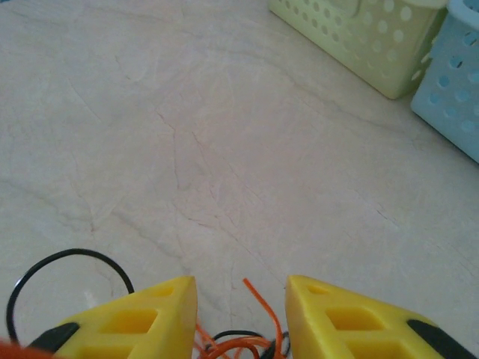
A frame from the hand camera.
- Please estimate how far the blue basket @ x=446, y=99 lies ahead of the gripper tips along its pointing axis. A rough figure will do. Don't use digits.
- One hundred thirty-three millimetres.
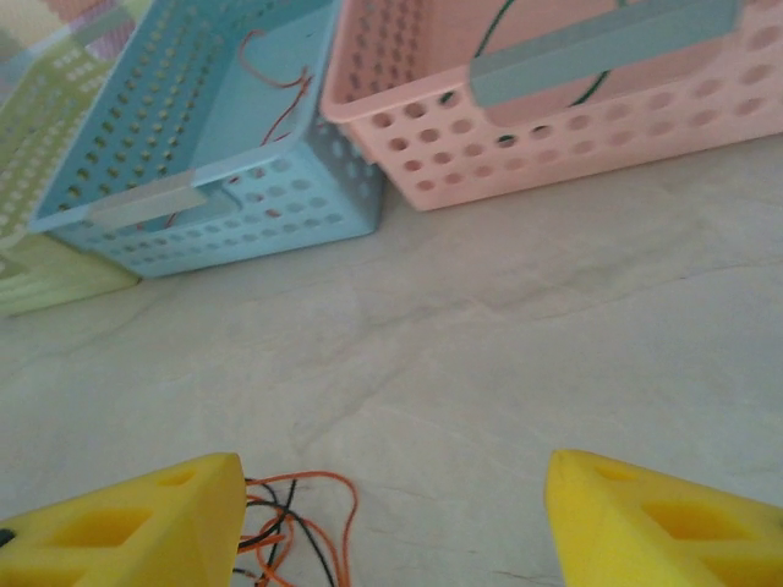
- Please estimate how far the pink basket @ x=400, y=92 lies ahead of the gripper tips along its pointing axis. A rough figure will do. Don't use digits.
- One hundred twenty-eight millimetres.
